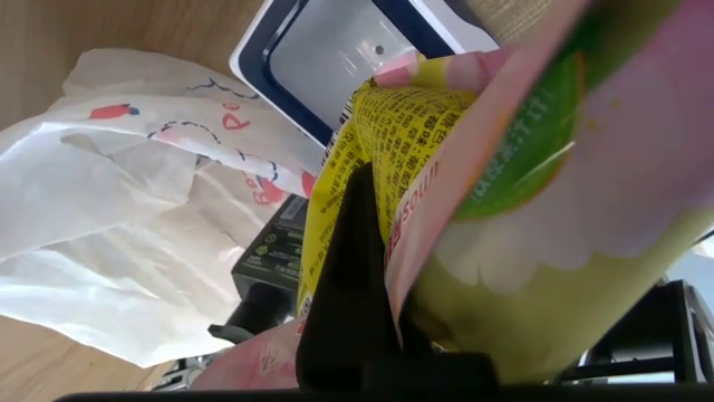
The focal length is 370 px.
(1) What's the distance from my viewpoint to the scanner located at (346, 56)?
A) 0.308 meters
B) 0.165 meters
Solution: B)
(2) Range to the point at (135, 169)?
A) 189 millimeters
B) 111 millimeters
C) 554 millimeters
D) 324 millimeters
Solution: D)
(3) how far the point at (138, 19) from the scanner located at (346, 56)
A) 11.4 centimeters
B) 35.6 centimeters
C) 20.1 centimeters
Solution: C)
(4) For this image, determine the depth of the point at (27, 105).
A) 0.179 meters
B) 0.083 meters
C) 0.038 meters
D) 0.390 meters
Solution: D)
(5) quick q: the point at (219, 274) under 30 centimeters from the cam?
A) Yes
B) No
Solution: B)
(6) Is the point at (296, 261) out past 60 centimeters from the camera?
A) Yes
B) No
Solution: B)
